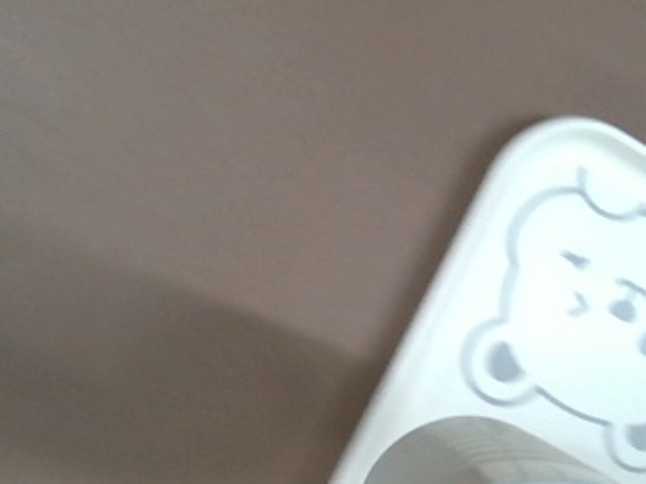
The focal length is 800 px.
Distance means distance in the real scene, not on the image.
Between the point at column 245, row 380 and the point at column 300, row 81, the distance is one hundred three millimetres.
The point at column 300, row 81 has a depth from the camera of two hundred seventy-seven millimetres.
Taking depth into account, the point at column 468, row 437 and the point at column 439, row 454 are twenty millimetres apart.
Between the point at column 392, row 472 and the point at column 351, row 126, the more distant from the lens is the point at column 351, row 126.
